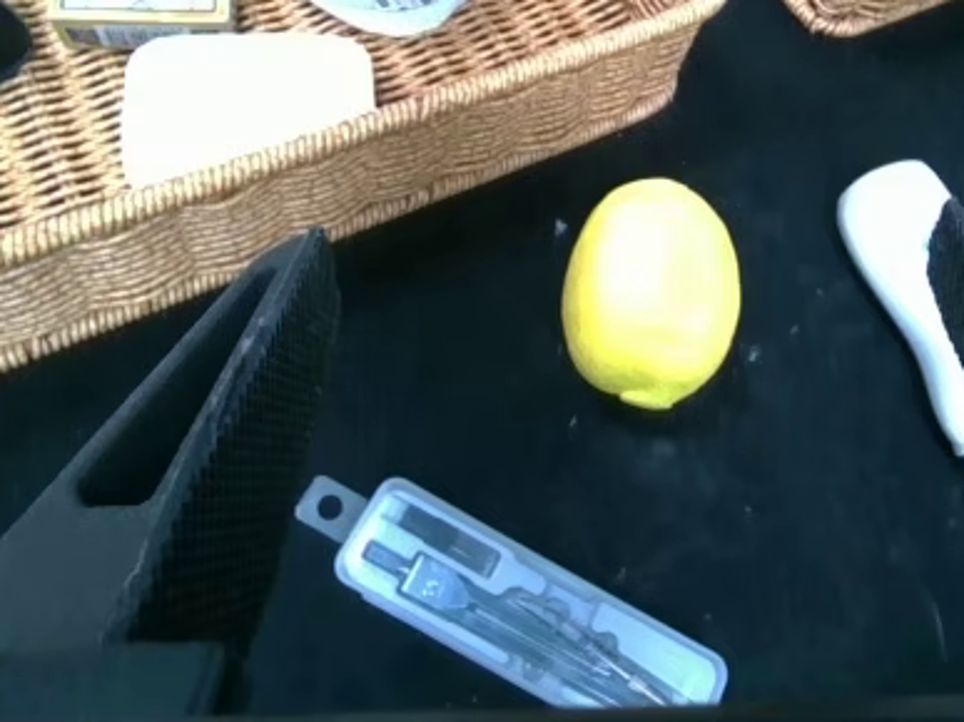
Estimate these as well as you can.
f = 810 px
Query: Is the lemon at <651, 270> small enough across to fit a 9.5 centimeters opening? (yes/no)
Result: yes
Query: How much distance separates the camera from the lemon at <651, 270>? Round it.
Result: Around 10 inches.
